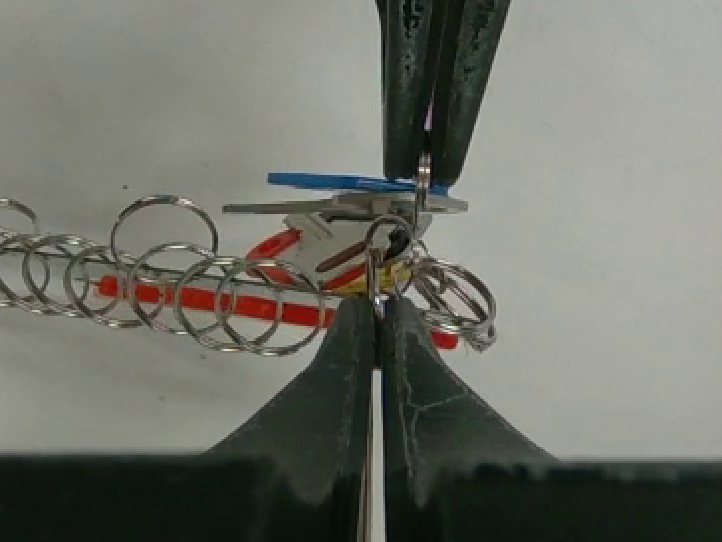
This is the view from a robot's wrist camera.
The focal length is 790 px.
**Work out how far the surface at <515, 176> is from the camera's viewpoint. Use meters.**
0.385 m

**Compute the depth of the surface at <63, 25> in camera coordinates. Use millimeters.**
253 mm

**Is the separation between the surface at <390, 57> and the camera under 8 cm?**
no

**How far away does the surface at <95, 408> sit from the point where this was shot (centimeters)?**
27.3 cm

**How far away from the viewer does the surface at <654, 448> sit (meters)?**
0.483 m

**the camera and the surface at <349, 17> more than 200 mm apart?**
yes

